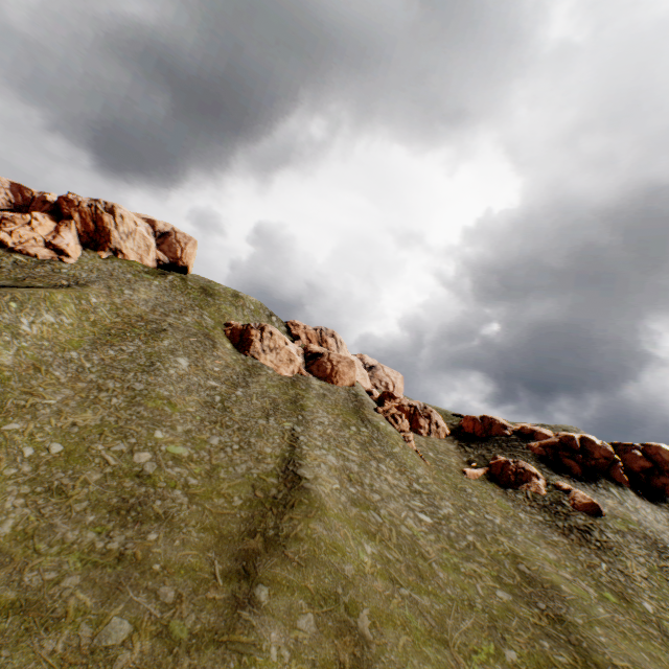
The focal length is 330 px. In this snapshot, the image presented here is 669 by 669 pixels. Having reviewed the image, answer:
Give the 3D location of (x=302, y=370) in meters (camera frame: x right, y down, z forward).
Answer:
(-5.38, 6.08, 56.44)

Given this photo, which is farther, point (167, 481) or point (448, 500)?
point (448, 500)

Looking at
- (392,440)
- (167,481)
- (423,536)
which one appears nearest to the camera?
(167,481)

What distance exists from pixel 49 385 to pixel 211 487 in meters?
17.9

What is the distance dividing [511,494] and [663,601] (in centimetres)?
1412

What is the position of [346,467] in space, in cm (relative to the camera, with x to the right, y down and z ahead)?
(118, 1314, 3297)

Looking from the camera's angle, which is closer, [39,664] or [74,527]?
[39,664]

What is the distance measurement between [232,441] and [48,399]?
50.8ft

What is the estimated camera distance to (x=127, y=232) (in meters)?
68.6

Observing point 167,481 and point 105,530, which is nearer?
point 105,530

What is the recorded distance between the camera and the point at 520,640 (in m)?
20.4

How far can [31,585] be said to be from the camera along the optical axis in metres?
15.8

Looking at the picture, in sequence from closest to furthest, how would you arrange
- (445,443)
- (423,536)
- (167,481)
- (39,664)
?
(39,664) → (167,481) → (423,536) → (445,443)

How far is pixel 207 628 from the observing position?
15.7 metres

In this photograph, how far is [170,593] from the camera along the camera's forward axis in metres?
17.0

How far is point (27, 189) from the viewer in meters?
64.6

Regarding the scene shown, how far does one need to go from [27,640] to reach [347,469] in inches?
925

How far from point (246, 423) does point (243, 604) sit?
769 inches

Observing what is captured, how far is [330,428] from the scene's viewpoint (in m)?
39.9

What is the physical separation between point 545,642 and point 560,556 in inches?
469

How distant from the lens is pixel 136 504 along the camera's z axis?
21.9 m

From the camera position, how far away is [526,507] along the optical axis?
37.6 meters

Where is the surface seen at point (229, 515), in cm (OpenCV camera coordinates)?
(-725, 1251, 2308)
